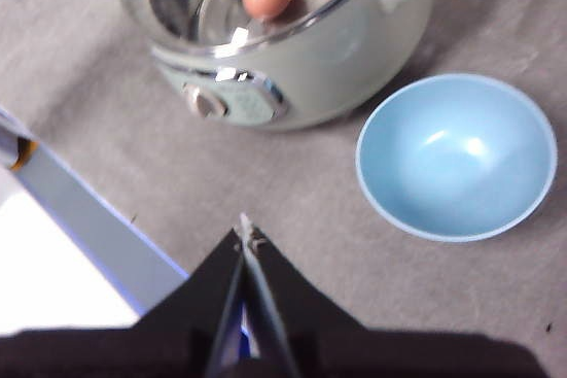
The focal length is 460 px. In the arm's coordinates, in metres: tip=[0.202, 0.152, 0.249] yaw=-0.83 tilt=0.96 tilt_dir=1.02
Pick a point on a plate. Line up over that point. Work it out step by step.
Plate: pixel (456, 156)
Going straight down, the gripper lands at: (366, 349)
Offset right in the picture ≈ 0.085 m
Offset up in the picture ≈ 0.130 m
Picture right, in the arm's axes = (cos(yaw), sin(yaw)) = (cos(-0.83), sin(-0.83)) = (0.675, -0.738)
Picture up, in the arm's axes = (-sin(yaw), cos(yaw)) = (0.738, 0.675)
Move = offset right · picture right + offset up · picture up = 0.085 · (0.675, -0.738) + 0.130 · (0.738, 0.675) = (0.153, 0.025) m
Goal = tip + move = (0.202, 0.152) + (0.153, 0.025) = (0.355, 0.177) m
Distance to move = √(0.153² + 0.025²) = 0.155 m
Lined up to begin with (within 0.02 m)? 0.155 ≥ 0.02, so no
